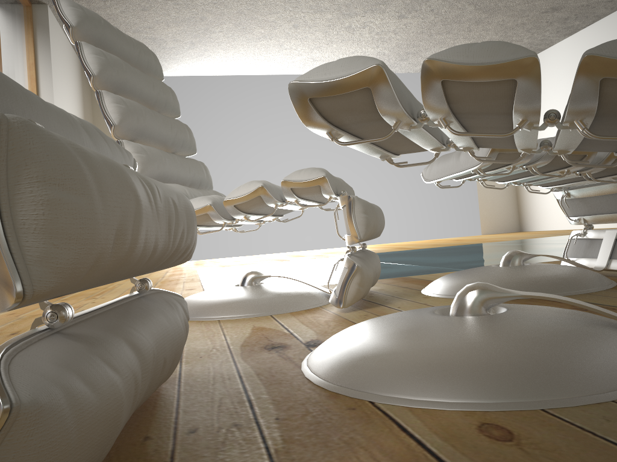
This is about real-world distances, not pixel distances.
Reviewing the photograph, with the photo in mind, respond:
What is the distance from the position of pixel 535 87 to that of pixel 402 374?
37cm

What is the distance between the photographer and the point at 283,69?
7141 mm

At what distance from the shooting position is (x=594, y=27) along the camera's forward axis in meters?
6.36

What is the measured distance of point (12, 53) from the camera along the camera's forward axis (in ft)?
13.5

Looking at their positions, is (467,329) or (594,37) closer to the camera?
(467,329)

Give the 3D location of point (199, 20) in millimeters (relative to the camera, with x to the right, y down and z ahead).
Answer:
(-1093, -1955, 5367)

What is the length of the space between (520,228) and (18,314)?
740 cm

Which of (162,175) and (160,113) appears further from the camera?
(160,113)

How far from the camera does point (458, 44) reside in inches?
264

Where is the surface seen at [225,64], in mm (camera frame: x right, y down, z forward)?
(-1048, -1905, 6757)

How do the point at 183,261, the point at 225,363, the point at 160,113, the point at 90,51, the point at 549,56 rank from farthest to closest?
1. the point at 549,56
2. the point at 160,113
3. the point at 90,51
4. the point at 225,363
5. the point at 183,261

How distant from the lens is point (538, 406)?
0.57 metres

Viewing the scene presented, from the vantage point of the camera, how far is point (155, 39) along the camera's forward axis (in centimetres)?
575

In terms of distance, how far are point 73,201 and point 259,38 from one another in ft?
19.5

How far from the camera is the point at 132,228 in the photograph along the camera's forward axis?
17.5 inches

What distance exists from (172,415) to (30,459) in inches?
13.2

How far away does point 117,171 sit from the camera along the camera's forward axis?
44cm

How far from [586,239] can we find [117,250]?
175cm

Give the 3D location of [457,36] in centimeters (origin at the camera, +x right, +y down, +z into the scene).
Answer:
(179, -215, 643)

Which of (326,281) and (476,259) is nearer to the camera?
(326,281)

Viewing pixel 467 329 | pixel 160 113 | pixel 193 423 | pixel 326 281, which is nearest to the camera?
pixel 193 423

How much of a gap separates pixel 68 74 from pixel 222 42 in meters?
1.66

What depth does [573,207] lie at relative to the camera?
1831 mm
